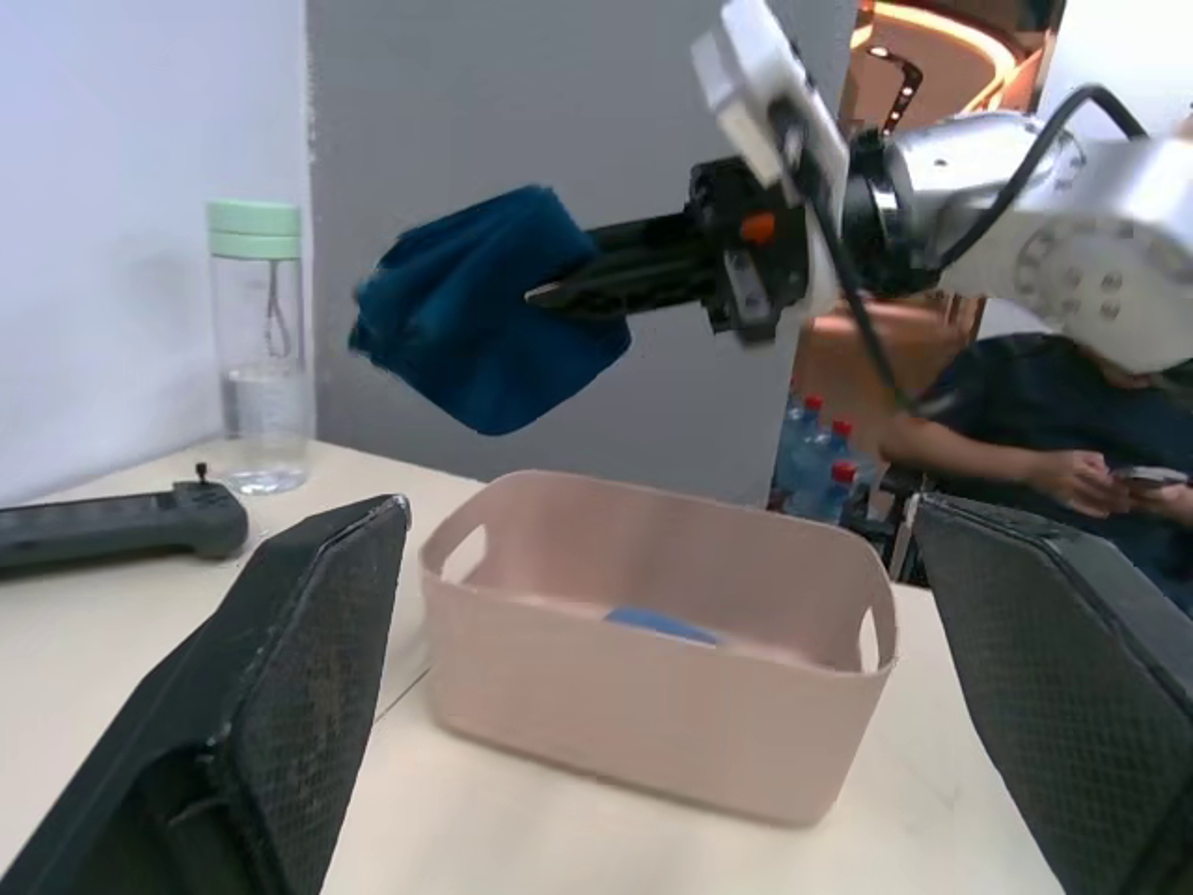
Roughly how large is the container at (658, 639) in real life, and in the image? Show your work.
Physical size ≈ 20.8 cm
Opposite edges: (424, 584), (879, 692)
Size in pixels = √((879 - 424)² + (692 - 584)²) = 468 px
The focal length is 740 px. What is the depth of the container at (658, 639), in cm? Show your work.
Distance from the camera = focal length · physical size / size in pixels = 740 · 20.8 / 468 = 32.9 cm
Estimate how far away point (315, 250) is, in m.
0.809
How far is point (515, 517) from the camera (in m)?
0.483
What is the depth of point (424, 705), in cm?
40.2
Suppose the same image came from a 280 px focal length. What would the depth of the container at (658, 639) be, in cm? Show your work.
Distance from the camera = focal length · physical size / size in pixels = 280 · 20.8 / 468 = 12.4 cm
